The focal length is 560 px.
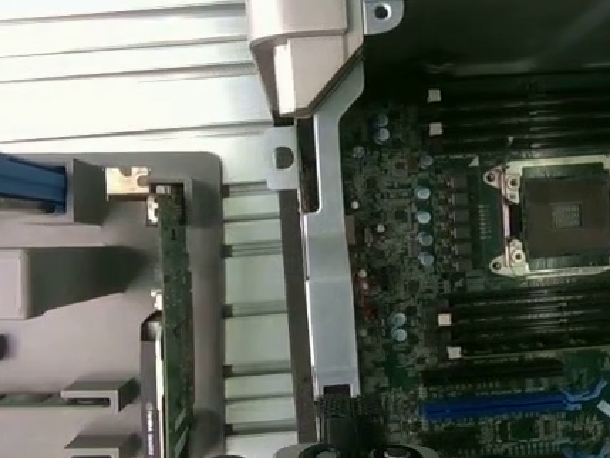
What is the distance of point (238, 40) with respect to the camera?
1.234 ft

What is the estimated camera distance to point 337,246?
21.2 cm

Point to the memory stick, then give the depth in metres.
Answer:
(3, 400), 0.352 metres

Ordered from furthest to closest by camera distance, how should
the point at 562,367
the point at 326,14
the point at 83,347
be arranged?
1. the point at 83,347
2. the point at 562,367
3. the point at 326,14

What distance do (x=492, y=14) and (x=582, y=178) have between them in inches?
6.31

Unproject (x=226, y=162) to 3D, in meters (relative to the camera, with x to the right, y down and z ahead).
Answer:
(-0.051, -0.044, 0.375)

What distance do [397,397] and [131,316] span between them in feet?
0.589

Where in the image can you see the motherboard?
[545, 367]

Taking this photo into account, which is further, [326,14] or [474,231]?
[474,231]

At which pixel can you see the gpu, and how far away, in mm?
[169, 323], 296 mm

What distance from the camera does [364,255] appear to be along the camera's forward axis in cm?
35.0

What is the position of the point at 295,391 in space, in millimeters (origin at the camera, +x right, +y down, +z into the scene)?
(-6, 104, 354)

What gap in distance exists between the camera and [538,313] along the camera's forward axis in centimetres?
34.6

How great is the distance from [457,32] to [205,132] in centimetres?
18.1

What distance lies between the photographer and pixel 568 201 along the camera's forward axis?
347 mm

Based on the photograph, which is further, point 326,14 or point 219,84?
point 219,84

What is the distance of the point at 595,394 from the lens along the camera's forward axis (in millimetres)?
333

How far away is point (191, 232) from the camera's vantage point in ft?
1.208

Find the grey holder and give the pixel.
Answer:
(47, 323)

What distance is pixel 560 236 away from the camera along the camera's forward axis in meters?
0.347

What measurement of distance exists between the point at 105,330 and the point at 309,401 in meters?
0.140
